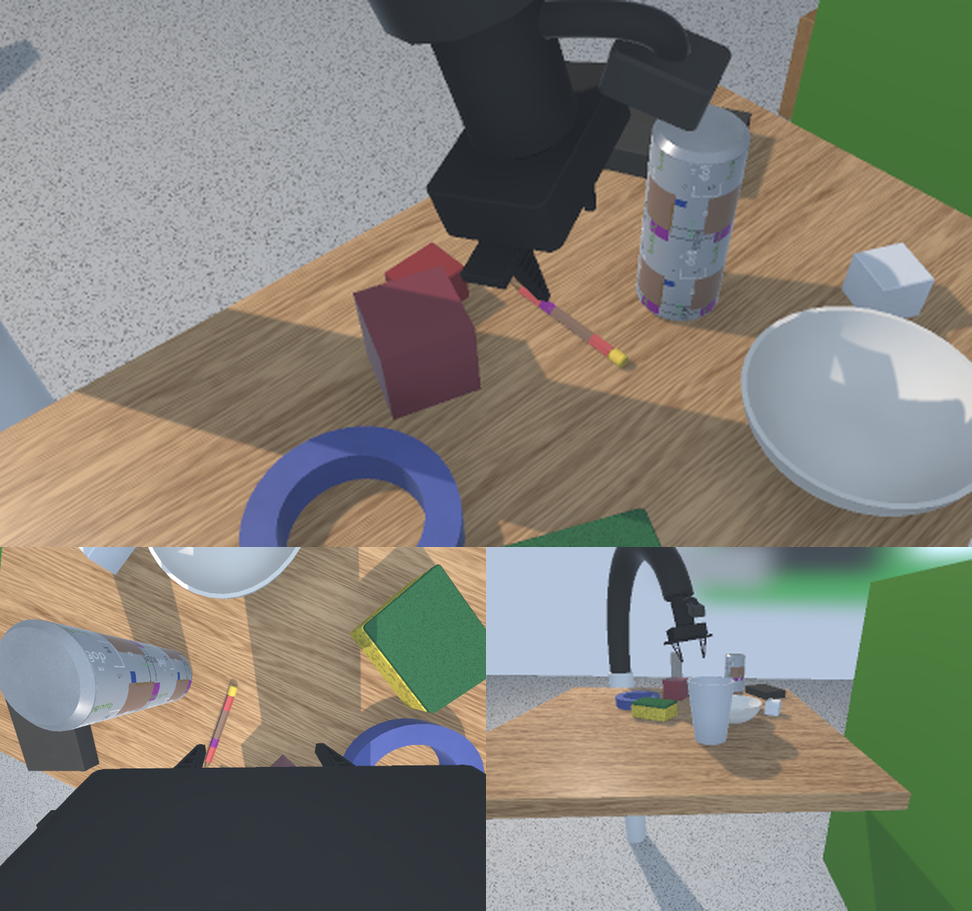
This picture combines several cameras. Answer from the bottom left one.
To line the gripper up with the sponge @ 426,643, it needs to move 127mm right.
Along where the gripper points, the separation between its tips and the sponge @ 426,643 is 74mm.
The fingertips will meet the can after a gripper-frame move of 81mm left, 36mm up and 6mm forward.
The lateral offset of the box @ 54,746 from the gripper fingertips is 219mm left.
In the camera picture, the vertical way to aim at the sponge @ 426,643 is up.
To be level with the pencil, the gripper must still advance 111mm.
